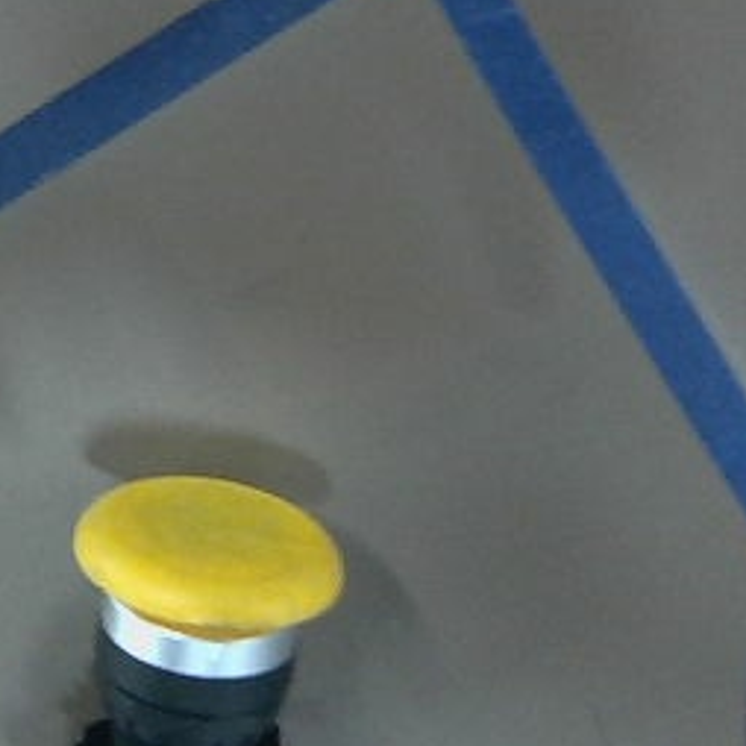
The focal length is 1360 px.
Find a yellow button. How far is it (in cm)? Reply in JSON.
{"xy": [204, 556], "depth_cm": 18.9}
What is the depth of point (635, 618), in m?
0.22
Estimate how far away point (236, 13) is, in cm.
20.7
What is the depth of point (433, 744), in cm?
22.3
